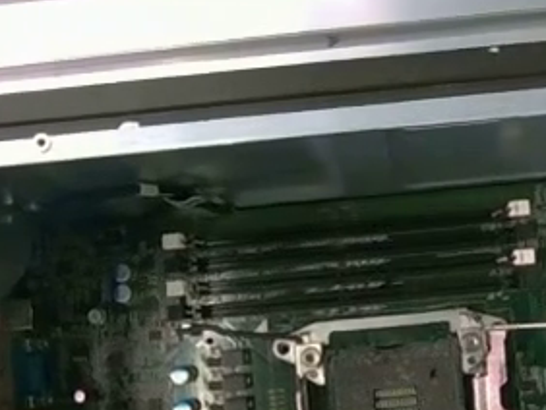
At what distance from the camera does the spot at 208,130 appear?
around 7.9 inches
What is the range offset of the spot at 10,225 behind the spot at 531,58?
around 4.4 inches
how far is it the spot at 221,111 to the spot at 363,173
around 4.2 inches
